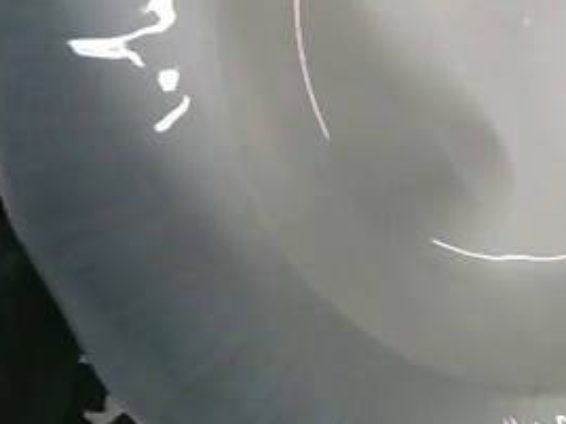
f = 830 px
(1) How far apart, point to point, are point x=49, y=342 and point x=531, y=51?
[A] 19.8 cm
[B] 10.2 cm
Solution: B
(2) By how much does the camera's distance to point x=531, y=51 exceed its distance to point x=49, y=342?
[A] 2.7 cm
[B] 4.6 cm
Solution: A
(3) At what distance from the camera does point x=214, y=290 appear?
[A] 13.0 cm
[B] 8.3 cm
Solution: A
